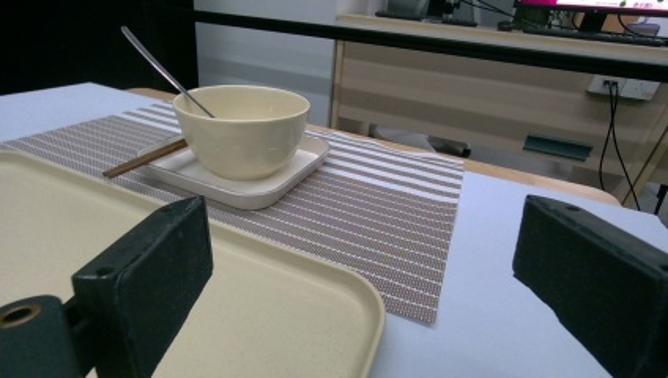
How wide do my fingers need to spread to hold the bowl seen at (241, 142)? 9.8 centimetres
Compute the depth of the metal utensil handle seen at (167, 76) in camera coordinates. 30.4 centimetres
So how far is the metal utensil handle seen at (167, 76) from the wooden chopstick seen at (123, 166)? 8.8 centimetres
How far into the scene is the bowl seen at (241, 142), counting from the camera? 27.1 centimetres
